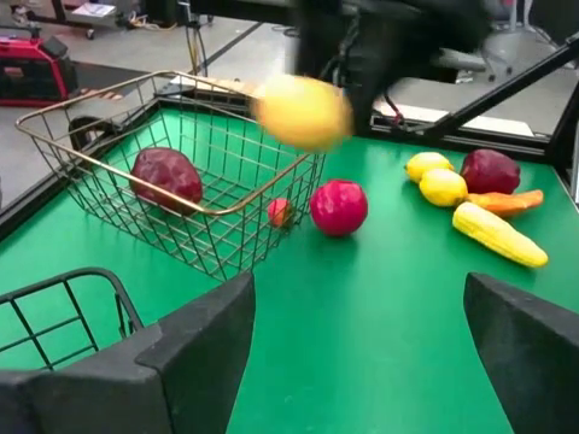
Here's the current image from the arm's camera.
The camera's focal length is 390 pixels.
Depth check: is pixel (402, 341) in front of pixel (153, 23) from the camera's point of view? Yes
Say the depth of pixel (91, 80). 308.4 cm
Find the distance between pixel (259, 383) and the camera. 33.6 cm
